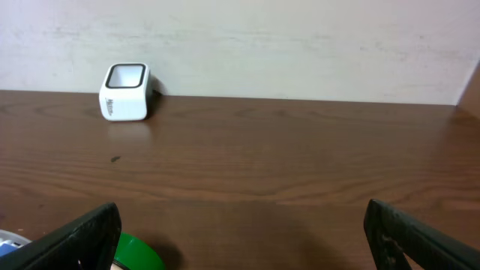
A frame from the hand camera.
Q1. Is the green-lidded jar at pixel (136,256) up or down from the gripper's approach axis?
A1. Go down.

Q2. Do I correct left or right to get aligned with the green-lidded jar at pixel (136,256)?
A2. For the green-lidded jar at pixel (136,256), it's left.

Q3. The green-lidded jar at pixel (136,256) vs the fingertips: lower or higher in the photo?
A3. In the photo, the green-lidded jar at pixel (136,256) appears lower than the fingertips.

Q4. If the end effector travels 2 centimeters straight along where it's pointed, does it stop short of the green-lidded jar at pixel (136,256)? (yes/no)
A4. Yes

